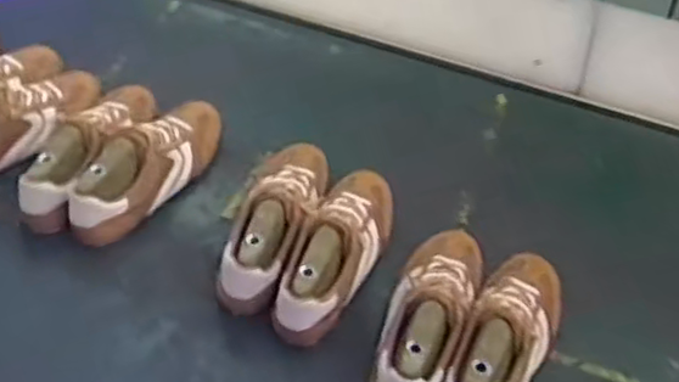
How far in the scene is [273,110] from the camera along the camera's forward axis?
127.2cm

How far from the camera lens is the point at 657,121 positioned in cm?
119.3

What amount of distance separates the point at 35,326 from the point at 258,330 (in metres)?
0.231

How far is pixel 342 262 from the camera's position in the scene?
852 mm

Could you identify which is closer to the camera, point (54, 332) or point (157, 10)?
point (54, 332)

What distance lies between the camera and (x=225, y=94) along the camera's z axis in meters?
1.284

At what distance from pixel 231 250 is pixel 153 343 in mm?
123

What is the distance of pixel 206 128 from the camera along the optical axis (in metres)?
1.016

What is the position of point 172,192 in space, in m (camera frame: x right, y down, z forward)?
(-0.201, 0.002, 0.953)

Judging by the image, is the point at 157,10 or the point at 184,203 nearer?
the point at 184,203

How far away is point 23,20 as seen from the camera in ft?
4.064

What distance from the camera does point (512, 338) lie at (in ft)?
2.593

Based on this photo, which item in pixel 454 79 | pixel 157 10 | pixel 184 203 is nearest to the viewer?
pixel 184 203

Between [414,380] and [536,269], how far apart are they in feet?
0.756

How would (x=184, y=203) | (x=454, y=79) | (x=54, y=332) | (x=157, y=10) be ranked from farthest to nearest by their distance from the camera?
(x=157, y=10)
(x=454, y=79)
(x=184, y=203)
(x=54, y=332)

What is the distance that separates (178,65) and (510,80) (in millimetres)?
529

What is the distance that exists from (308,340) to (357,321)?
81mm

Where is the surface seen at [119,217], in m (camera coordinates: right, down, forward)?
(-0.245, 0.029, 0.882)

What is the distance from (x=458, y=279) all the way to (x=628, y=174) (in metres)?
0.420

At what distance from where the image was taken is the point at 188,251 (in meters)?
0.920

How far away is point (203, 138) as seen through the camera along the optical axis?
1008 millimetres

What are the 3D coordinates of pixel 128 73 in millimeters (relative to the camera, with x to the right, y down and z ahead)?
(-339, -189, 1260)

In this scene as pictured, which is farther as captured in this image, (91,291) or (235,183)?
(235,183)
